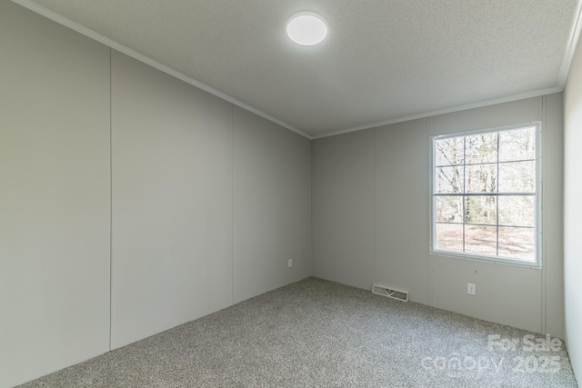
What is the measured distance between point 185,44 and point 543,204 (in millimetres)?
3579

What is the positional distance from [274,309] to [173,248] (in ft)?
4.44

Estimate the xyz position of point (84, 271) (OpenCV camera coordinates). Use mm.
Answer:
(-1587, 593, 1956)

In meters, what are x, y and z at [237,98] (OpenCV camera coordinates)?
(-0.64, -1.14, 3.05)

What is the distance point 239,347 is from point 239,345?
0.09ft

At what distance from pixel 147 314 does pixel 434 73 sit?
11.1 ft

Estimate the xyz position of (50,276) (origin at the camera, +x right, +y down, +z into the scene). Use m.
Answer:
(-1.70, 0.59, 1.81)

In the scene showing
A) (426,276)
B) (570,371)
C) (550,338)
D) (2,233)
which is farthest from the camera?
(426,276)

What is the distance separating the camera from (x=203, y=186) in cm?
279

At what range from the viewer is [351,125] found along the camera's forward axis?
380 centimetres

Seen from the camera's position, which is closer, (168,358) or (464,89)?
(168,358)

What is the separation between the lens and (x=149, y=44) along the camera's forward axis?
2.06m

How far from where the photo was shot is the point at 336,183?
4.06 m

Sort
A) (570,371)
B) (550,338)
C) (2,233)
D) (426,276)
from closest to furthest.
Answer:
(2,233)
(570,371)
(550,338)
(426,276)

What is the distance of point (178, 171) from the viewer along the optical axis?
8.43 ft

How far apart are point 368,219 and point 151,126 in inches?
116

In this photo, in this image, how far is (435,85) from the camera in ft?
8.26

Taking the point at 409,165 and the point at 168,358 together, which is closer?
the point at 168,358

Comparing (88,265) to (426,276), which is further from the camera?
(426,276)

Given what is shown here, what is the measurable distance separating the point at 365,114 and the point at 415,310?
248 centimetres

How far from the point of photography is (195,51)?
6.95 feet

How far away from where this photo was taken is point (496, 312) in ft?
8.89

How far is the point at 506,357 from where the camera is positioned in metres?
2.11
